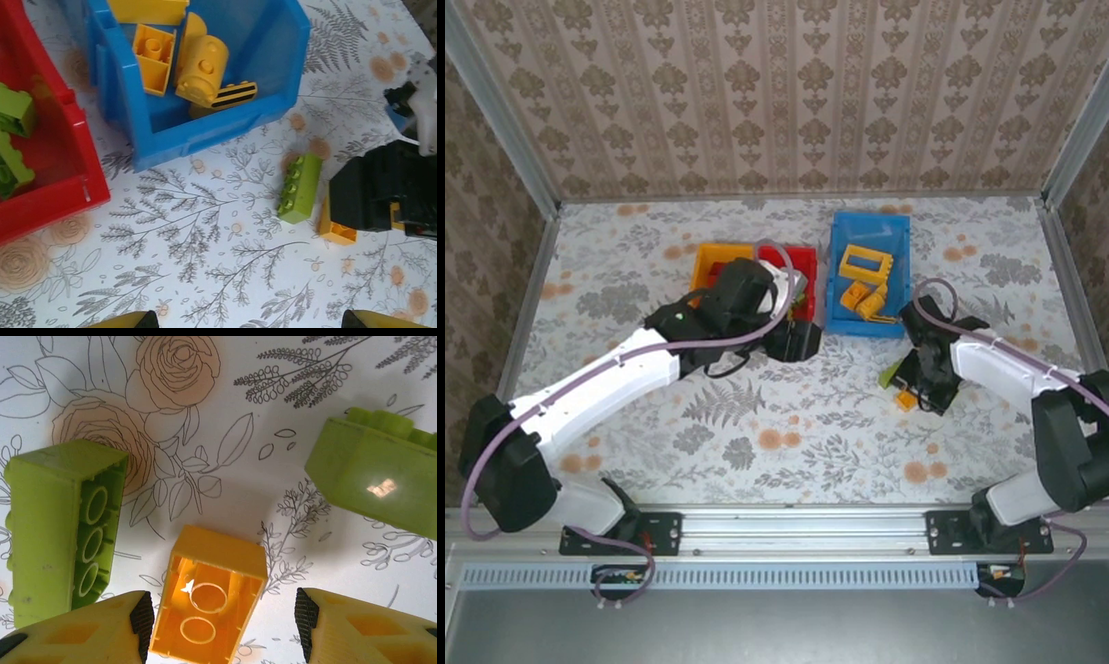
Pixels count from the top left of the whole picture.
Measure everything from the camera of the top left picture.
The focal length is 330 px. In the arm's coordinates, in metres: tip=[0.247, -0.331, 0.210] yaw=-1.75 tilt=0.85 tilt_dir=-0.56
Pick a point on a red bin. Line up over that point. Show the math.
Red bin: at (45, 213)
Going straight down, the gripper lands at: (155, 319)
Gap right in the image ≈ -0.083 m
Gap up in the image ≈ 0.069 m
Image right, in the arm's axes = (cos(yaw), sin(yaw)) = (cos(-1.75), sin(-1.75)) = (-0.178, -0.984)
Image up, in the arm's axes = (-sin(yaw), cos(yaw)) = (0.984, -0.178)
Move = gap right × image right + gap up × image up = -0.083 × (-0.178, -0.984) + 0.069 × (0.984, -0.178) = (0.083, 0.069) m
New position = tip + move = (0.247, -0.331) + (0.083, 0.069) = (0.330, -0.262) m
Length of the move = √(0.083² + 0.069²) = 0.108 m
Lined up before moving (within 0.02 m)? 0.108 ≥ 0.02, so no
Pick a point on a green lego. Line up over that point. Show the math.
Green lego: at (299, 187)
Going straight down, the gripper lands at: (155, 319)
Gap right in the image ≈ 0.119 m
Gap up in the image ≈ 0.114 m
Image right, in the arm's axes = (cos(yaw), sin(yaw)) = (cos(-1.75), sin(-1.75)) = (-0.178, -0.984)
Image up, in the arm's axes = (-sin(yaw), cos(yaw)) = (0.984, -0.178)
Move = gap right × image right + gap up × image up = 0.119 × (-0.178, -0.984) + 0.114 × (0.984, -0.178) = (0.091, -0.137) m
New position = tip + move = (0.247, -0.331) + (0.091, -0.137) = (0.338, -0.468) m
Length of the move = √(0.091² + (-0.137)²) = 0.164 m
Lined up before moving (within 0.02 m)? 0.164 ≥ 0.02, so no
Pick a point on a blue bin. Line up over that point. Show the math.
Blue bin: at (215, 126)
Going straight down, the gripper lands at: (155, 319)
Gap right in the image ≈ 0.029 m
Gap up in the image ≈ 0.147 m
Image right, in the arm's axes = (cos(yaw), sin(yaw)) = (cos(-1.75), sin(-1.75)) = (-0.178, -0.984)
Image up, in the arm's axes = (-sin(yaw), cos(yaw)) = (0.984, -0.178)
Move = gap right × image right + gap up × image up = 0.029 × (-0.178, -0.984) + 0.147 × (0.984, -0.178) = (0.139, -0.055) m
New position = tip + move = (0.247, -0.331) + (0.139, -0.055) = (0.386, -0.386) m
Length of the move = √(0.139² + (-0.055)²) = 0.149 m
Lined up before moving (within 0.02 m)? 0.149 ≥ 0.02, so no
